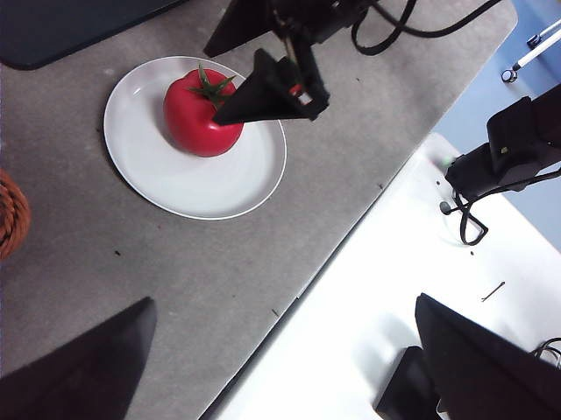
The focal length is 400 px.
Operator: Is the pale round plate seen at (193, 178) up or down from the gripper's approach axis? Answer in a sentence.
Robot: Shift down.
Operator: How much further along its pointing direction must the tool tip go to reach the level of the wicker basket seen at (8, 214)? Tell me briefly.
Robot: About 6.0 in along the axis.
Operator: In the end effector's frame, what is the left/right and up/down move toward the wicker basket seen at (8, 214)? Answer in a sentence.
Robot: Move 7.6 in to the left and 1.1 in down.
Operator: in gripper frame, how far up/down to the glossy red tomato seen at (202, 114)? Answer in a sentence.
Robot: The gripper should go 1.0 in up.
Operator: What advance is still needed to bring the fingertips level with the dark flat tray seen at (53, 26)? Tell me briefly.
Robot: Approx. 12.9 in.
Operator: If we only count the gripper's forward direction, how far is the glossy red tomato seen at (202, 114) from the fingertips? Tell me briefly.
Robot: 10.6 in from the fingertips.
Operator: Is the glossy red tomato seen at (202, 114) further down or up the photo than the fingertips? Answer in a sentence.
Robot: In the photo, the glossy red tomato seen at (202, 114) appears further up.
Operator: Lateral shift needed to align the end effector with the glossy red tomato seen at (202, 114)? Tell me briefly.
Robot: Maybe 3.1 in to the left.
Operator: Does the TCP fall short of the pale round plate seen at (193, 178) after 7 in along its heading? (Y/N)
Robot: Y.
